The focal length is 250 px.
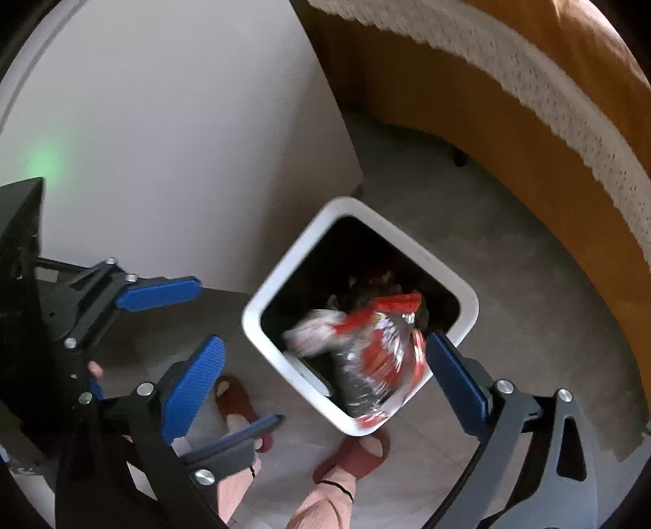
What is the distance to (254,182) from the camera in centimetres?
28.6

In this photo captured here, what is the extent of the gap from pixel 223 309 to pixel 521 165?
0.733 metres

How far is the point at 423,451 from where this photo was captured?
17.17 inches

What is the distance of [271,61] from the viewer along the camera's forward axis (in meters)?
0.174

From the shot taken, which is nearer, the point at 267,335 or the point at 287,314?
the point at 267,335

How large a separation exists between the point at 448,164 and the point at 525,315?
411 millimetres

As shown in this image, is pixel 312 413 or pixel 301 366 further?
pixel 312 413

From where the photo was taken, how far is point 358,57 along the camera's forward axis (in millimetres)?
295

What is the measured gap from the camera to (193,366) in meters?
0.078

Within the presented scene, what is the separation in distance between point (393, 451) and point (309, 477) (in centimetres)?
23.9

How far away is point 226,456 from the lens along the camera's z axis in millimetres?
66

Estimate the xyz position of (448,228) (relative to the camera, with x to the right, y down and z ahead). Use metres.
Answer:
(0.280, -0.088, 0.513)

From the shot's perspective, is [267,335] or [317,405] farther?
[267,335]

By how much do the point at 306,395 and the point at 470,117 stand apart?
1.410 ft

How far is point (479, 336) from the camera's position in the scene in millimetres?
454

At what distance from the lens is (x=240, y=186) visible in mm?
272

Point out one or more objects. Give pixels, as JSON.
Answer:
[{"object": "red foil snack bag", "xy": [378, 358]}]

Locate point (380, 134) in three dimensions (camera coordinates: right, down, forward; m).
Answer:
(0.150, -0.359, 0.596)
